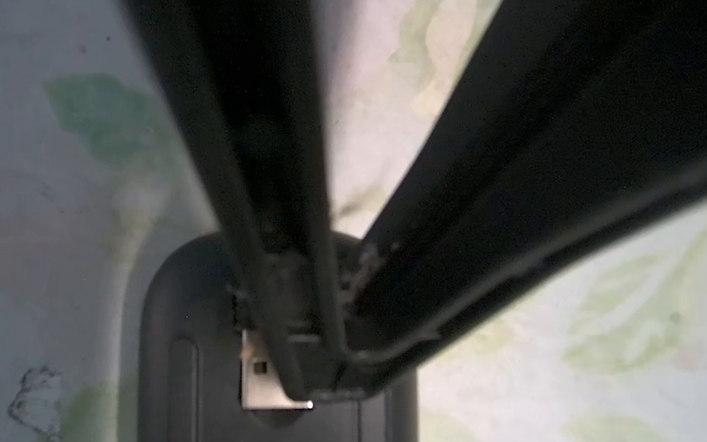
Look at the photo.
The segment joining the surface at (131, 69) and the surface at (109, 332) has a length of 5.7 centimeters.
The surface at (109, 332) has a depth from the camera of 8.7 centimeters.
The z-distance from the camera to the surface at (358, 158) is 10.1 centimeters.
The camera sees the surface at (131, 69) at a depth of 9.3 centimeters.
The camera is separated from the surface at (9, 62) by 8.8 centimeters.
The distance between the lens and the surface at (34, 149) is 8.7 centimeters.
